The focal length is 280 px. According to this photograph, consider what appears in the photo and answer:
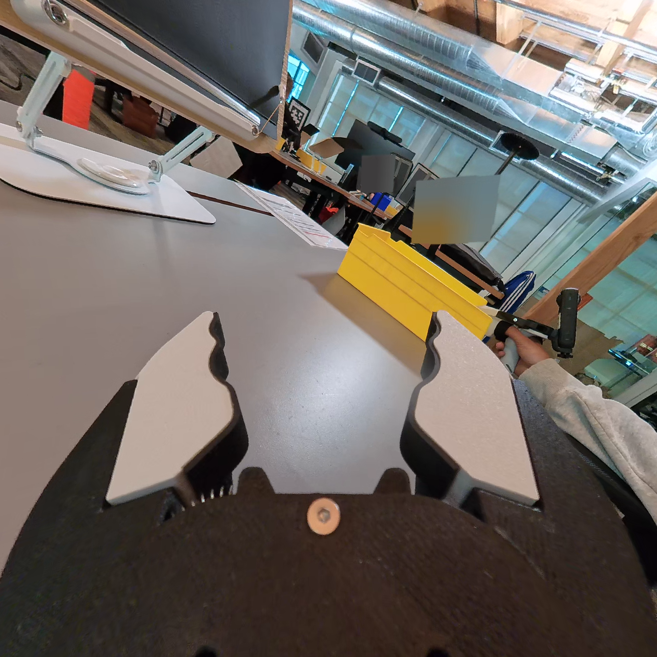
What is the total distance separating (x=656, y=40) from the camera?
268.7 cm

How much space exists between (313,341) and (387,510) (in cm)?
26.1

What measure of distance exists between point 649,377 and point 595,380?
1459mm

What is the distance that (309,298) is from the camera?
39.4 centimetres

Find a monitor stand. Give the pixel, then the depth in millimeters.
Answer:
(106, 170), 349 millimeters

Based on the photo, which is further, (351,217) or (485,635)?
(351,217)

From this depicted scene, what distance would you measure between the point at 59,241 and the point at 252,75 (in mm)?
294

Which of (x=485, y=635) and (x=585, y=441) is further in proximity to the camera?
(x=585, y=441)

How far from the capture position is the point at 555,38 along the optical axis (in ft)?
11.16

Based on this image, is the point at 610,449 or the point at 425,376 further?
the point at 610,449

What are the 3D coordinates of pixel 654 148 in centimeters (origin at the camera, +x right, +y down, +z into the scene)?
(336.0, -185.2, 283.9)

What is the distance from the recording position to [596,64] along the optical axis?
3114 millimetres

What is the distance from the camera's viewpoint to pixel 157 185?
0.41m

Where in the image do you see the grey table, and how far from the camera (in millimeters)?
(178,284), 263 millimeters

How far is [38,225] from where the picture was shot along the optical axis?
228 mm

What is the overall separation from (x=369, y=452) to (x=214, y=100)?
1.295 ft

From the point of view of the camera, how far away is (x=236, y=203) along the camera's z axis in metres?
0.57

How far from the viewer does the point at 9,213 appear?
222 millimetres

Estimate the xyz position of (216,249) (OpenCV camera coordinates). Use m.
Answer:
(-0.147, -0.104, 0.362)
